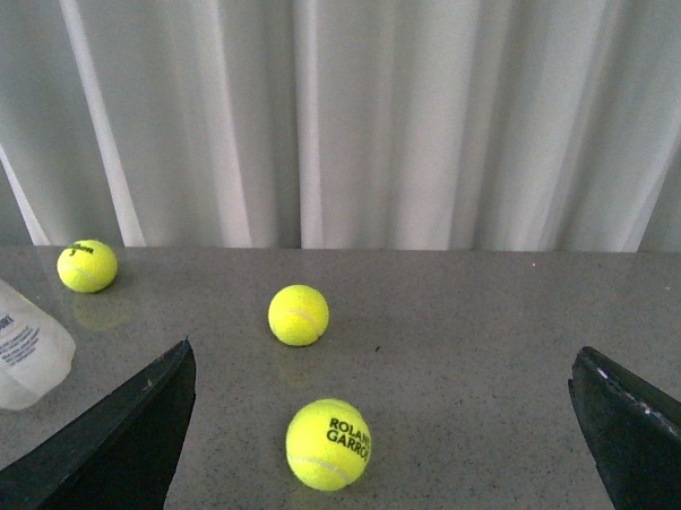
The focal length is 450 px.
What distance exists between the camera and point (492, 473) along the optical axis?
14.81 inches

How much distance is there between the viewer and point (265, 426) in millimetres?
415

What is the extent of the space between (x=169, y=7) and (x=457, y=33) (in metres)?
0.356

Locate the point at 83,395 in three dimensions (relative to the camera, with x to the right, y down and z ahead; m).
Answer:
(-0.257, 0.140, 0.445)

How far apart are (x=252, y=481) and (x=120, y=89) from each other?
0.504 meters

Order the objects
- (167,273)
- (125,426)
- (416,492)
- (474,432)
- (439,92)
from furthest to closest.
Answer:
(167,273), (439,92), (474,432), (416,492), (125,426)

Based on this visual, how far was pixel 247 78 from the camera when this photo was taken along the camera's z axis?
58.4 cm

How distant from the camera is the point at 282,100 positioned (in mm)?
629

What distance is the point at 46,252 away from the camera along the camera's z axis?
0.699 metres

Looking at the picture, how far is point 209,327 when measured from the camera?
54.1 centimetres

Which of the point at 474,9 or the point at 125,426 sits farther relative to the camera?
the point at 474,9

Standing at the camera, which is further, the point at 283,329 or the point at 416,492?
the point at 283,329

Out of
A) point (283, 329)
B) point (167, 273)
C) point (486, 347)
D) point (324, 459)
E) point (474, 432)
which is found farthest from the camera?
point (167, 273)

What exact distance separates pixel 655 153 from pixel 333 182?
0.454 meters

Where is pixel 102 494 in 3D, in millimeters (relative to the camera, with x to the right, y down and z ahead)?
(-36, 37, 68)

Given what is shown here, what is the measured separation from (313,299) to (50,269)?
42.5 centimetres

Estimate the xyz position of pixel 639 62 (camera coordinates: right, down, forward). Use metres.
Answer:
(0.398, -0.256, 0.595)

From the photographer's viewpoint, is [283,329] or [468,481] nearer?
[468,481]

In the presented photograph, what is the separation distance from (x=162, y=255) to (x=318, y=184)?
269 millimetres

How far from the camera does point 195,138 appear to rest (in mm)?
654

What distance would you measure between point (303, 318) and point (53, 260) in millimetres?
444

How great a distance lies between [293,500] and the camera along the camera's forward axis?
0.352 metres

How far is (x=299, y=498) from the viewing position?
35.4cm
